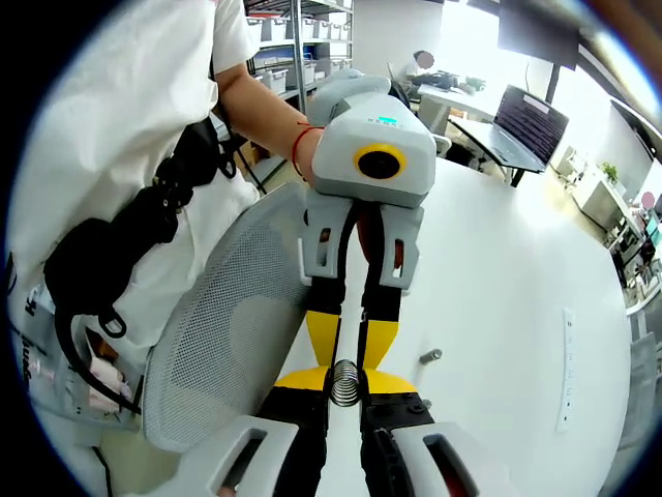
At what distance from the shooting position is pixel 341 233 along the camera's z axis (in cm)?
14.5

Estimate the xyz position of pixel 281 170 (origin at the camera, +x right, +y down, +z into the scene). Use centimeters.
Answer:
(-54.8, -87.6, 184.6)

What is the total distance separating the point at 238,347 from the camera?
0.278 meters

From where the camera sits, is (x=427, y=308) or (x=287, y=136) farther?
(x=427, y=308)

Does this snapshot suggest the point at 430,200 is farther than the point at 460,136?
No

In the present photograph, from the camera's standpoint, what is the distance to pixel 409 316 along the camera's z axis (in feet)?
1.118

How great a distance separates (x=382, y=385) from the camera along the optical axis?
0.089 metres

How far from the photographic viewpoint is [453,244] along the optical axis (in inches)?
16.48

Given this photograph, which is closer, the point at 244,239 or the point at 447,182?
the point at 244,239

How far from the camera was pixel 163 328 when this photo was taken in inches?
7.30

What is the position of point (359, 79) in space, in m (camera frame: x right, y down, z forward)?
(0.011, -0.113, 0.098)

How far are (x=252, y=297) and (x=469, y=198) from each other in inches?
22.34

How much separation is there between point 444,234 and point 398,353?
272mm

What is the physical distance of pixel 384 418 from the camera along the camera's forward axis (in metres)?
0.064

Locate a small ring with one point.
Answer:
(345, 382)

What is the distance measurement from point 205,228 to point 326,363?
0.569 feet

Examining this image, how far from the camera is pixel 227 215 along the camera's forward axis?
0.234 m

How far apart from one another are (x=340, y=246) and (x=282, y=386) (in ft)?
0.306
